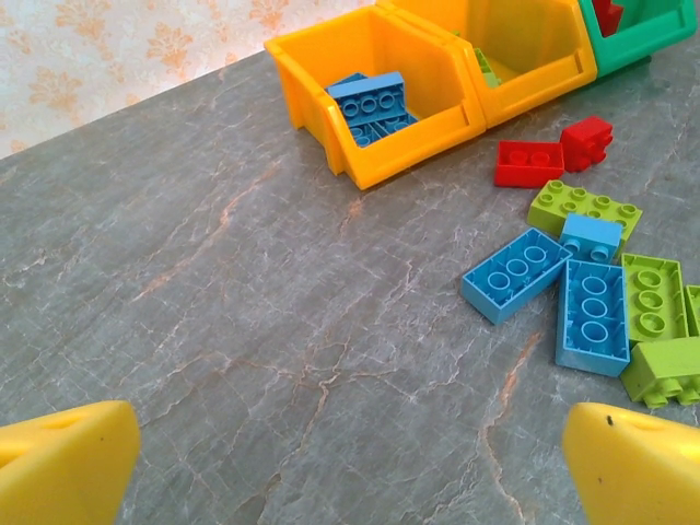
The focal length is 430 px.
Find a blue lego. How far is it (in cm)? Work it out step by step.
Location: (592, 237)
Opposite edges: (586, 261), (595, 218)
Span in the image = √((595 − 586)² + (261 − 218)²) = 44 px
Physical span ≈ 2.7 cm
Distance = focal length × physical span ÷ span in the image = 430 × 2.7 ÷ 44 = 26.4 cm
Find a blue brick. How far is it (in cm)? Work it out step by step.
Location: (516, 273)
Opposite edges: (473, 306), (555, 242)
Span in the image = √((555 − 473)² + (306 − 242)²) = 104 px
Physical span ≈ 6.7 cm
Distance = focal length × physical span ÷ span in the image = 430 × 6.7 ÷ 104 = 27.7 cm
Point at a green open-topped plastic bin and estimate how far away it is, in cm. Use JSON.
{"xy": [652, 24], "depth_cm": 38.7}
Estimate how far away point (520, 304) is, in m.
0.265
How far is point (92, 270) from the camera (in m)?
0.353
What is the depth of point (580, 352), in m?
0.226
